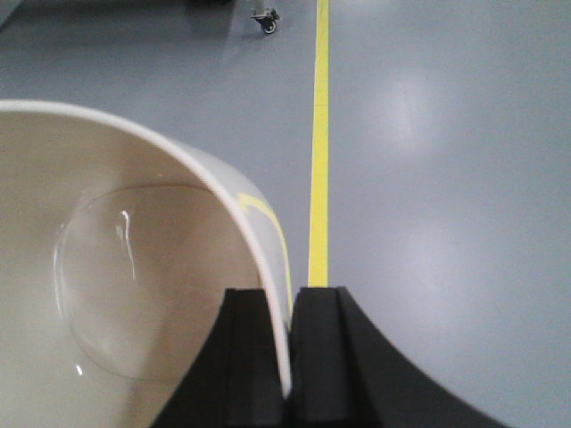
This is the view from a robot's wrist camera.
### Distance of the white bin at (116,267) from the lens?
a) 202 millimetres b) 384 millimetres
a) 202 millimetres

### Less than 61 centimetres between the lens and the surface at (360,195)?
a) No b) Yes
a) No

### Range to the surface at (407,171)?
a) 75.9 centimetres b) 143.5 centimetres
b) 143.5 centimetres

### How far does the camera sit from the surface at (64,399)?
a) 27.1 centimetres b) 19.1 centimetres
b) 19.1 centimetres

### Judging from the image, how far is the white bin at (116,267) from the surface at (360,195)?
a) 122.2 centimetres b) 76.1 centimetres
a) 122.2 centimetres

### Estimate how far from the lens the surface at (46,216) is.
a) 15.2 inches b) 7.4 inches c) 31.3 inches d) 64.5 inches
b) 7.4 inches

